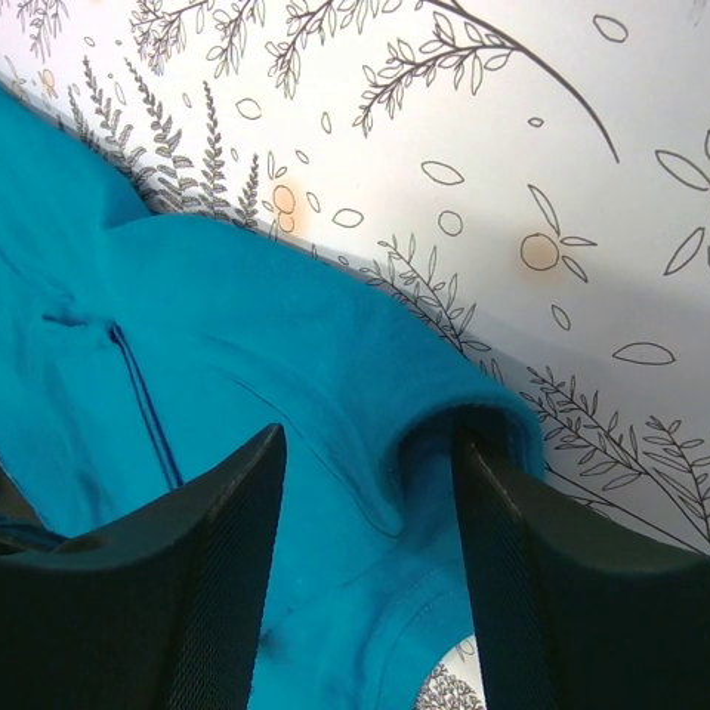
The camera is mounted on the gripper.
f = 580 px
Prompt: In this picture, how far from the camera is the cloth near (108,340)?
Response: Around 25.5 cm

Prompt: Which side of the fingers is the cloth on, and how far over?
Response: Left: 11.5 cm

